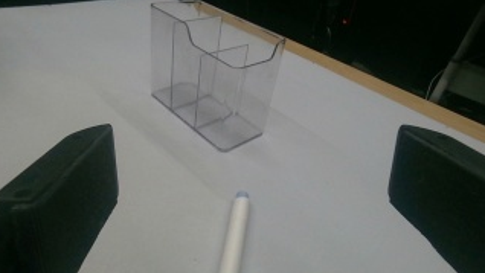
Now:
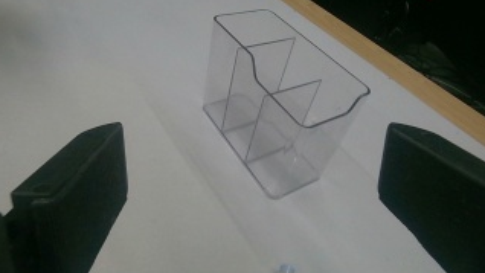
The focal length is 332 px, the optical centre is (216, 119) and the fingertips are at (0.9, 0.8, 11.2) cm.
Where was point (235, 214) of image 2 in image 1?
[191, 166]
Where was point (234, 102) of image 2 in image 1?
[179, 88]
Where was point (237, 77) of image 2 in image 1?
[176, 56]
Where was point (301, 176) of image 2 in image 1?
[245, 133]
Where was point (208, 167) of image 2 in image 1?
[162, 137]
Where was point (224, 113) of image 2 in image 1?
[171, 95]
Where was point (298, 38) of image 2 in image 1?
[225, 16]
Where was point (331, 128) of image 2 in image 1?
[261, 72]
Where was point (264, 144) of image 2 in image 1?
[209, 113]
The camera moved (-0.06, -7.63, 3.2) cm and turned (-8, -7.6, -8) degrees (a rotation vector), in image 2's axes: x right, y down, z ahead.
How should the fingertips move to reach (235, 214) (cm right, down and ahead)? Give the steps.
Same point in image 1: (191, 166)
Lens distortion: small
Without the rotation = (191, 166) rotated by (8, 7.6, 8) degrees = (232, 119)
Shift in y = 119 - 214 = -95 px
Pixels from centre = 119 - 119 = 0 px
Depth = (focal length * move down - pixels from centre * move ahead) / shift = (332 * (-7.63) - 0 * 3.2) / (-95) = (-2533.16 - 0) / (-95) = -2533.16 / (-95) = 26.7 cm
Right of the camera = (x - centre x) * depth / focal length = (235 - 216) * 26.7 / 332 = 1.5 cm
Down from the camera = (y - centre y) * depth / focal length = (214 - 119) * 26.7 / 332 = 7.6 cm
Offset = (right, down, depth) - fingertips = (1.5, 7.6, 26.7) - (0.9, 0.8, 11.2) = (0.6, 6.8, 15.5) cm
Between the fingers? no
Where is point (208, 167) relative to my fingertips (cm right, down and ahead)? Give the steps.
Same point in image 1: (162, 137)
Lens distortion: small
Without the rotation = (162, 137) rotated by (8, 7.6, 8) degrees = (208, 86)
Shift in y = 86 - 167 = -81 px
Pixels from centre = 86 - 119 = -33 px
Depth = (focal length * move down - pixels from centre * move ahead) / shift = (332 * (-7.63) - (-33) * 3.2) / (-81) = (-2533.16 - (-105.6)) / (-81) = -2427.56 / (-81) = 30.0 cm
Right of the camera = (x - centre x) * depth / focal length = (208 - 216) * 30.0 / 332 = -0.7 cm
Down from the camera = (y - centre y) * depth / focal length = (167 - 119) * 30.0 / 332 = 4.3 cm
Offset = (right, down, depth) - fingertips = (-0.7, 4.3, 30.0) - (0.9, 0.8, 11.2) = (-1.6, 3.5, 18.8) cm
Between the fingers? no
